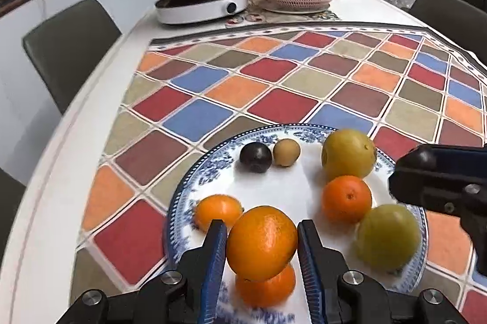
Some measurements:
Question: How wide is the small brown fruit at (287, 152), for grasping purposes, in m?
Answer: approximately 0.026 m

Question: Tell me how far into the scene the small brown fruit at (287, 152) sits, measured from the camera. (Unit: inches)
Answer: approximately 9.8 in

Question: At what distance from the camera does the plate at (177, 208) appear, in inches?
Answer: approximately 8.6 in

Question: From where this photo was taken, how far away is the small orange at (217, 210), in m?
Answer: approximately 0.199 m

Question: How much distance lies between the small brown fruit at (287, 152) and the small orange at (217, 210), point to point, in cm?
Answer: approximately 8.8 cm

